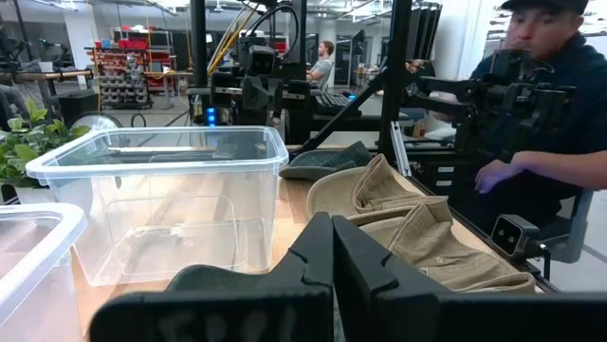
Distance of the spot at pixel (192,172) from the lens? Roughly is fine. Spell it out. twelve inches
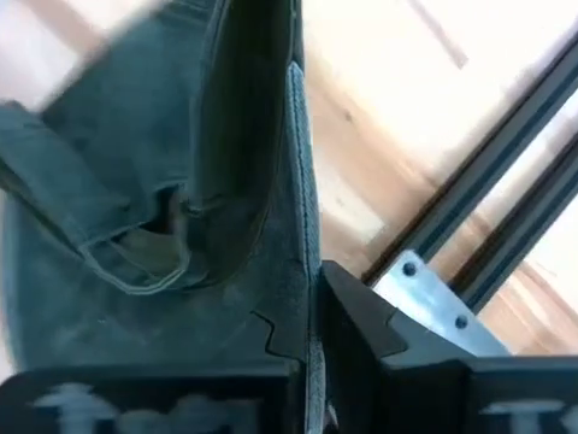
Distance of the spot at pixel (307,36) from the lens? Roughly is fine. Spell it out. ten inches
